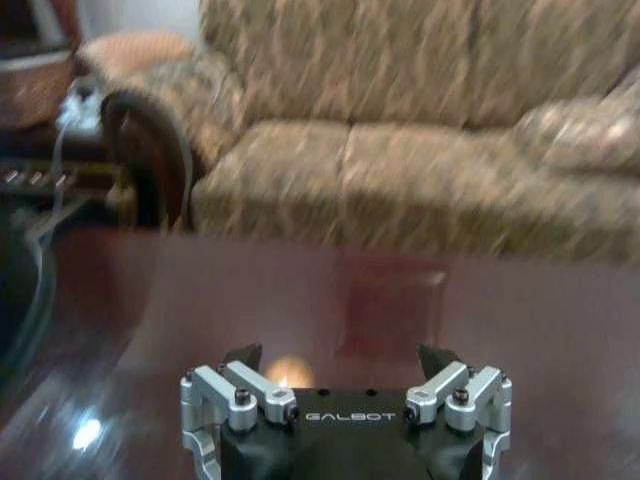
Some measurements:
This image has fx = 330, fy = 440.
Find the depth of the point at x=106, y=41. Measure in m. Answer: approx. 1.54 m
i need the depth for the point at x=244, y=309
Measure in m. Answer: approx. 0.57 m
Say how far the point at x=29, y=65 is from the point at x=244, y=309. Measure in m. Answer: approx. 1.38 m
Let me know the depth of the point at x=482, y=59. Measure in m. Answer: approx. 1.42 m
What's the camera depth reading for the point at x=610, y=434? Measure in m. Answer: approx. 0.41 m
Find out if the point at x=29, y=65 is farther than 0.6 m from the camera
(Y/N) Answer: Y
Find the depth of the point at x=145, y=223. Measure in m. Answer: approx. 1.29 m
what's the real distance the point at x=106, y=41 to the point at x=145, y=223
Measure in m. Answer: approx. 0.78 m
